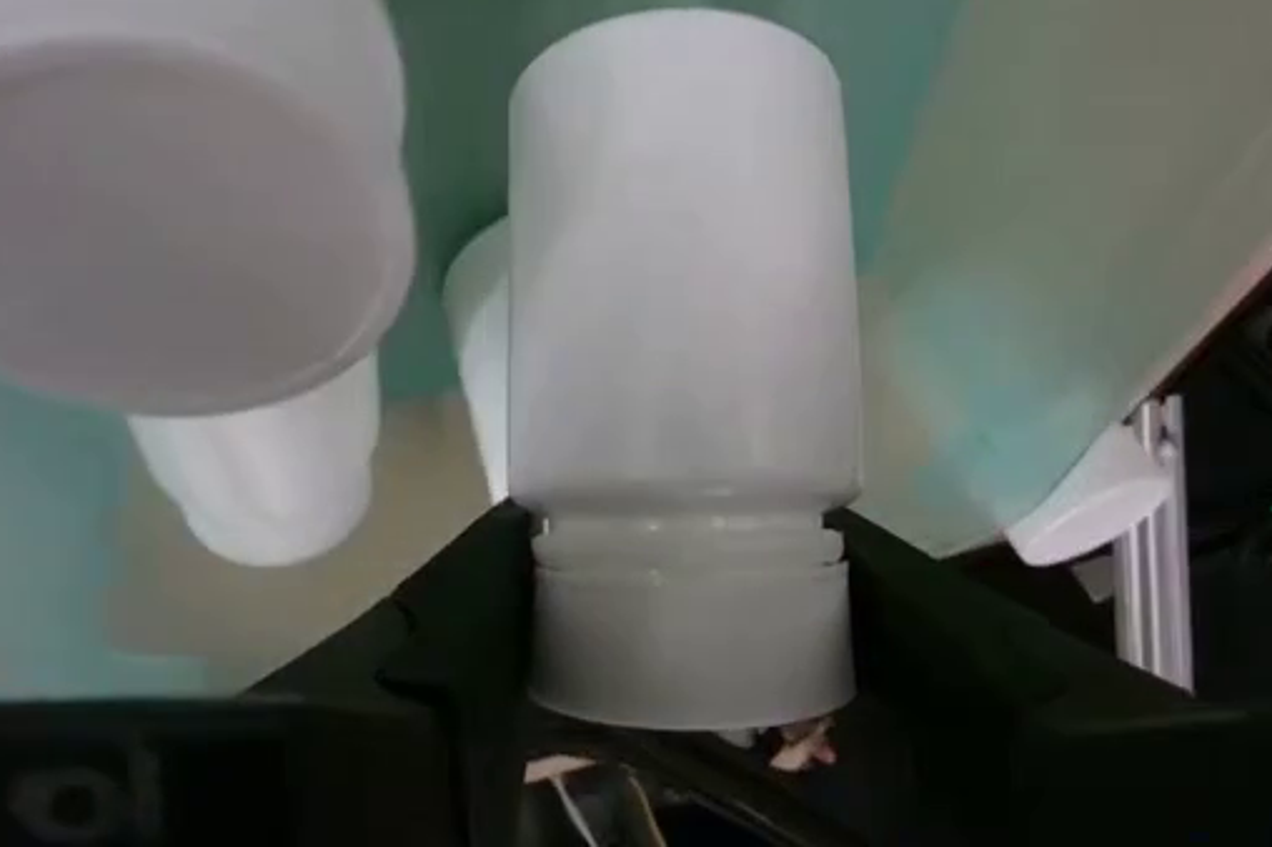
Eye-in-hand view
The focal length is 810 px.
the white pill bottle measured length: 3 inches
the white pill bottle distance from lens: 3 inches
